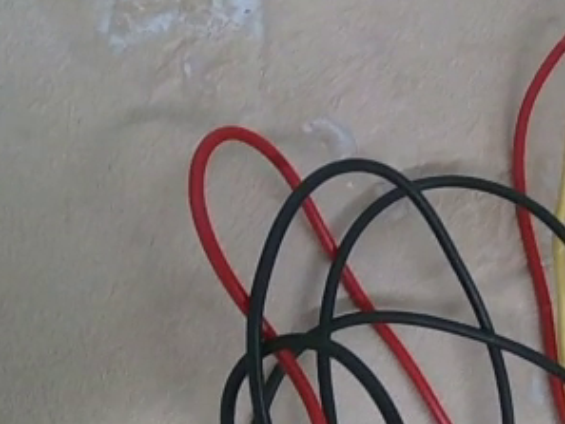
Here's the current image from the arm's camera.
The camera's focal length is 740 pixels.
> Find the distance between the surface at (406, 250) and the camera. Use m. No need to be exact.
0.20 metres.
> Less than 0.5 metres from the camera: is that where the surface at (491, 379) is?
Yep.
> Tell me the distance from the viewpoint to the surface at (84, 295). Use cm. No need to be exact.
18 centimetres.
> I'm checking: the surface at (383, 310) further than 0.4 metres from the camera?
Nope.
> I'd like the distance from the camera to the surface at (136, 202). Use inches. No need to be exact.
7 inches.
